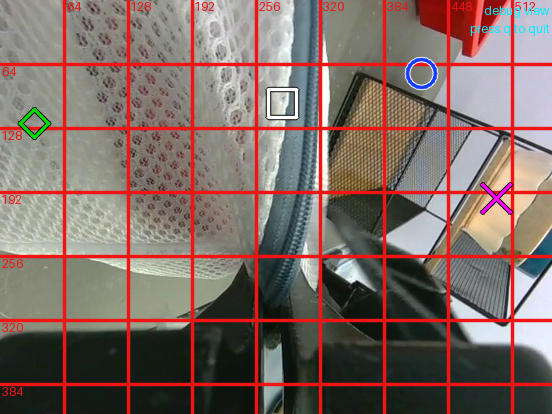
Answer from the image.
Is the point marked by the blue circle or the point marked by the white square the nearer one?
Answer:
the point marked by the white square
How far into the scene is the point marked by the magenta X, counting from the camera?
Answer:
around 43.7 centimeters
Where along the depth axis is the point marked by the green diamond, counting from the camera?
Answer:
around 13.8 centimeters
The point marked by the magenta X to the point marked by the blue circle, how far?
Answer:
around 24.8 centimeters
